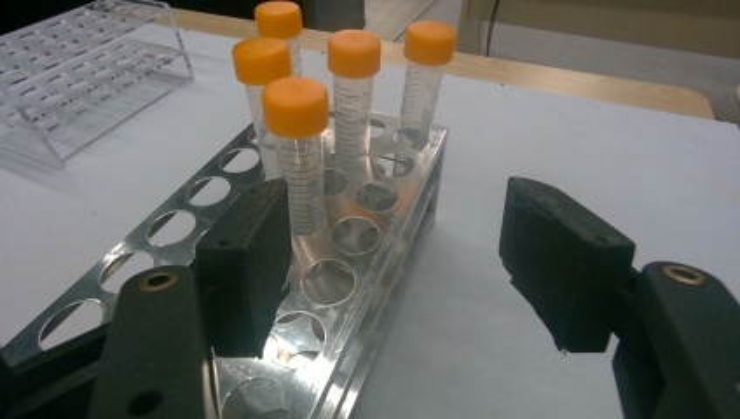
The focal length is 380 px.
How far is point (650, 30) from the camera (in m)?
1.224
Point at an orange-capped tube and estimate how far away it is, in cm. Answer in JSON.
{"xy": [353, 48], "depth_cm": 14.2}
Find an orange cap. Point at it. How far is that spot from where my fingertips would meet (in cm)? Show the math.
Where the fingertips would meet: at (399, 231), depth ≈ 11.2 cm
Orange cap: at (430, 35), depth ≈ 15.2 cm
Forward = object depth - fingertip depth = 15.2 - 11.2 = 4.0 cm
Right of the fingertips ≈ 1.6 cm
Down from the fingertips ≈ -7.6 cm
Total distance = √(forward² + right² + down²) = √(4.0² + 1.6² + (-7.6)²) = 8.7 cm
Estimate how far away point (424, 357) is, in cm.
19.2
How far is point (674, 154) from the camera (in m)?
0.296
